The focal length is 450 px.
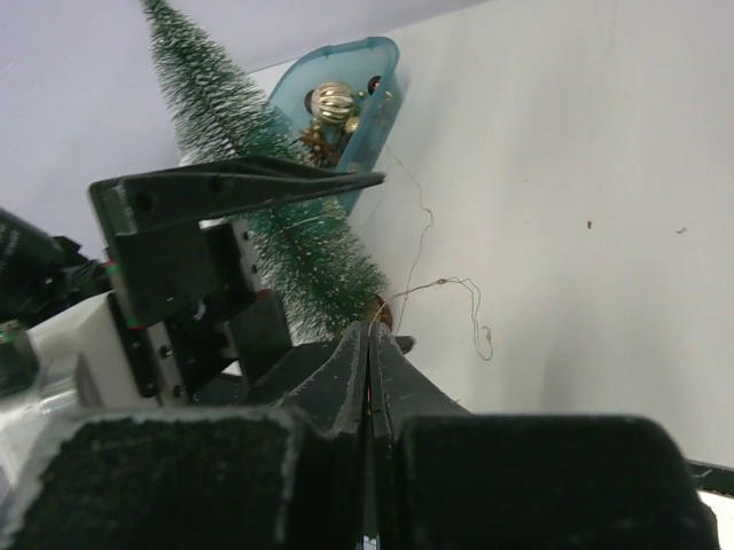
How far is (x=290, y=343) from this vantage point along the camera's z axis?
0.28 meters

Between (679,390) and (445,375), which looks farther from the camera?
(445,375)

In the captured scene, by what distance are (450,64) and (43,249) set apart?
686 mm

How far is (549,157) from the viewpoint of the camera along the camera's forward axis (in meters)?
0.56

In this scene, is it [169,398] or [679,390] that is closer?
[169,398]

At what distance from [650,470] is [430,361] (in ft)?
1.61

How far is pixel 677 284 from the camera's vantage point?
431mm

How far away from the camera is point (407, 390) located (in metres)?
0.09

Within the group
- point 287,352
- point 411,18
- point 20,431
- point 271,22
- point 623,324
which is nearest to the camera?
point 20,431

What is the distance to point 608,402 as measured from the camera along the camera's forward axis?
0.41 m

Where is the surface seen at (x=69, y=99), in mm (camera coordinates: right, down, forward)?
(-591, -349, 865)

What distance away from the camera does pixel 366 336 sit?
0.12 metres

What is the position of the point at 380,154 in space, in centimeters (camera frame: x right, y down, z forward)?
(1.3, -19.8, 71.7)

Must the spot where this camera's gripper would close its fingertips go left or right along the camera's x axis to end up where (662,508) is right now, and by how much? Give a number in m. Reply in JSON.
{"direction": "right", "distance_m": 0.021}

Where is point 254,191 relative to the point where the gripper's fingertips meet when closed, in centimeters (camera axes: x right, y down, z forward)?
(-5.2, -5.6, 5.4)

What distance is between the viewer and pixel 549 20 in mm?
679

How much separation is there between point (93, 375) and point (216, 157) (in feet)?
0.74

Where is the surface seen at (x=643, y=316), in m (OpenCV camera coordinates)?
(0.264, 0.038, 0.432)

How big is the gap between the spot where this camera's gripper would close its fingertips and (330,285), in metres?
0.30

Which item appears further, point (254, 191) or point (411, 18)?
point (411, 18)

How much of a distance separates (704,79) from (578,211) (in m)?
0.21

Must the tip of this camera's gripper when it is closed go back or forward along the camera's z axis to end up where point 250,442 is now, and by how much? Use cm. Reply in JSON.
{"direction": "back", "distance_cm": 11.7}

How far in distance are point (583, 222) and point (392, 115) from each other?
0.37 m

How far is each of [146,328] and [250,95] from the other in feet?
0.77

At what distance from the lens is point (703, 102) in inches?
19.82

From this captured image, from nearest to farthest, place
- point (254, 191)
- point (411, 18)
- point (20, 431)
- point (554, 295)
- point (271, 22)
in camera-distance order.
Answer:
point (20, 431), point (254, 191), point (554, 295), point (411, 18), point (271, 22)

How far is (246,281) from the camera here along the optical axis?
259 millimetres
